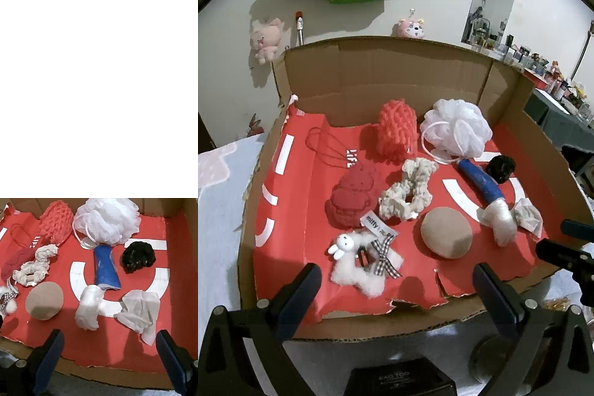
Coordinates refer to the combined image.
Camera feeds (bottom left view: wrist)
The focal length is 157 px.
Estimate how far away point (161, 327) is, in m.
0.165
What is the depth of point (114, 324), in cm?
17.5
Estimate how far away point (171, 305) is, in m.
0.175
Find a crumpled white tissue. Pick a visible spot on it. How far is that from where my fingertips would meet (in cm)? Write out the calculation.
Where the fingertips would meet: pixel (110, 334), depth ~ 12.9 cm
Crumpled white tissue: pixel (140, 312), depth ~ 16.2 cm
Forward = object depth - fingertip depth = 16.2 - 12.9 = 3.3 cm
Right of the fingertips ~ 3.3 cm
Down from the fingertips ~ -1.4 cm
Distance = sqrt(forward**2 + right**2 + down**2) = sqrt(3.3**2 + 3.3**2 + (-1.4)**2) = 4.9 cm
